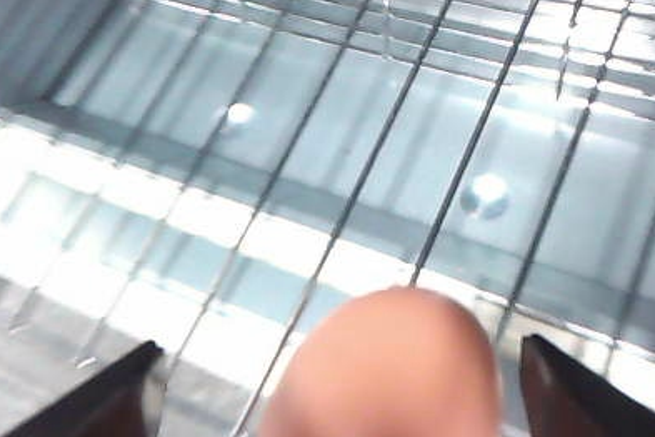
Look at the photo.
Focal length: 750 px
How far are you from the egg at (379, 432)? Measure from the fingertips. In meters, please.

0.019 m

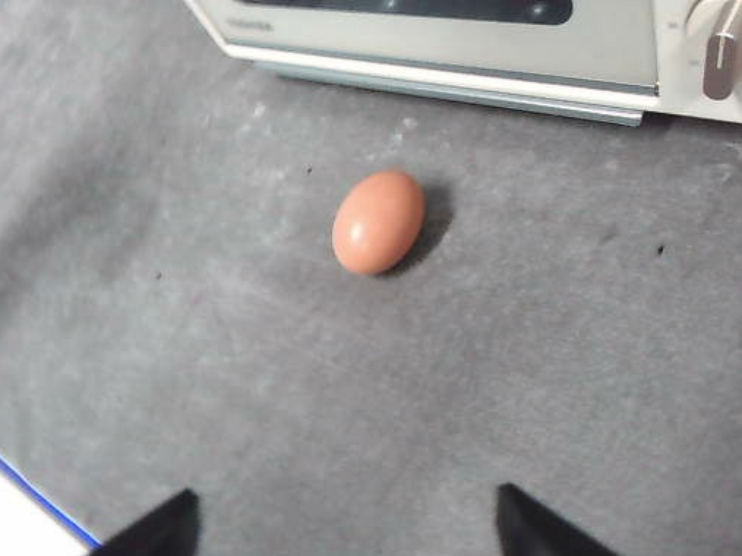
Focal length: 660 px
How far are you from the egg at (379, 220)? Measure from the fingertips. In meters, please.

0.233 m

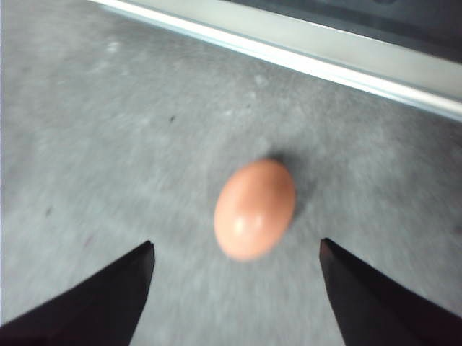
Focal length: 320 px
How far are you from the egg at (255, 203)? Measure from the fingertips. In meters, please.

0.058 m

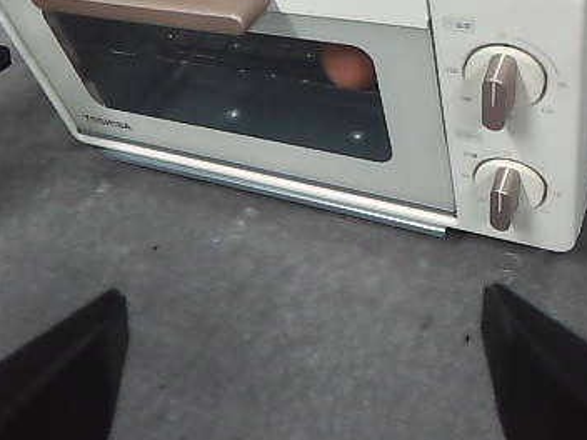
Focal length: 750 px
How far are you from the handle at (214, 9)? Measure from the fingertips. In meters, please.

0.251 m

